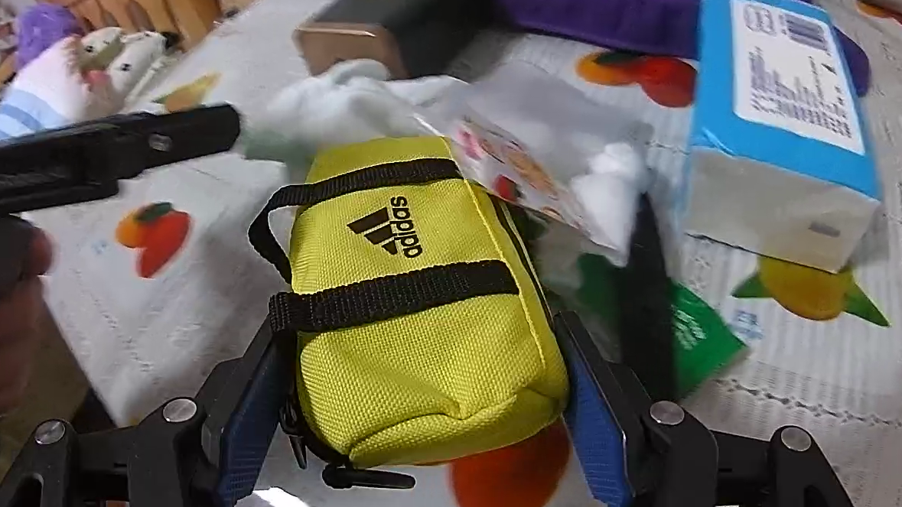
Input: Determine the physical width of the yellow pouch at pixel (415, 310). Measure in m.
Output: ~0.058 m
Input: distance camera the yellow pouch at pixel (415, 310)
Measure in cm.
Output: ~10.1 cm
